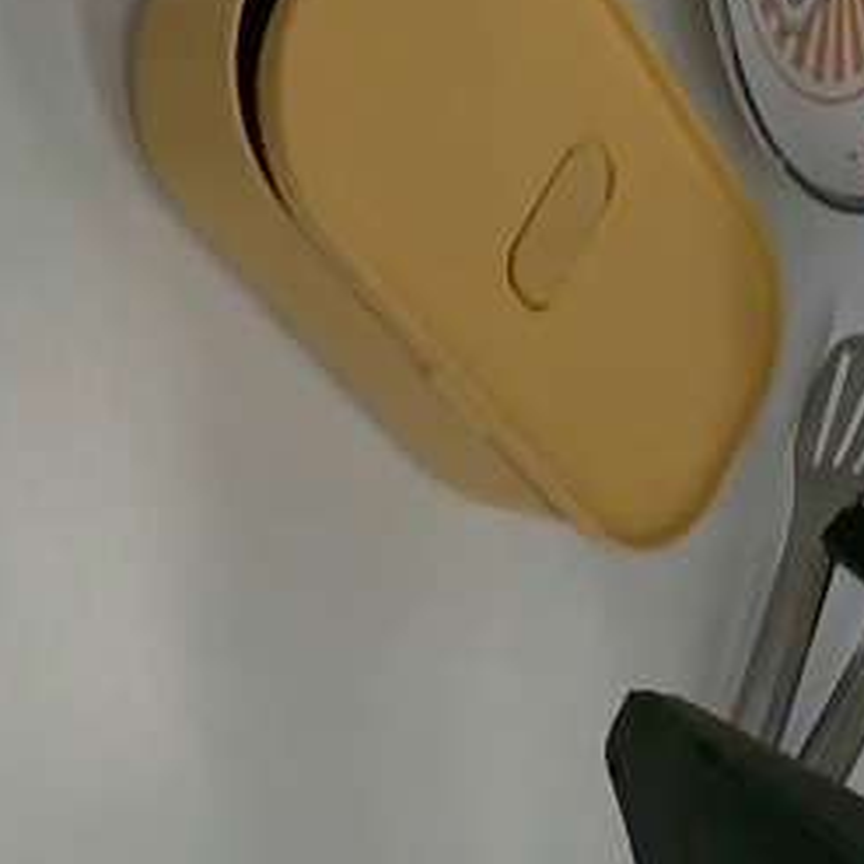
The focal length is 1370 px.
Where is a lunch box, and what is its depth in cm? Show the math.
Location: (470, 222)
Edges: (309, 347), (639, 29)
Span in pixels = √((639 − 309)² + (347 − 29)²) = 458 px
Physical span ≈ 11.1 cm
Distance from the camera = focal length × physical span ÷ span in pixels = 1370 × 11.1 ÷ 458 = 33.2 cm
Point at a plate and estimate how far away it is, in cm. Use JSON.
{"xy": [837, 12], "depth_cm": 46.1}
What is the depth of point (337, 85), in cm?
27.9
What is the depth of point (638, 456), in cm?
35.9
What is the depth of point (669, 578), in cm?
46.5
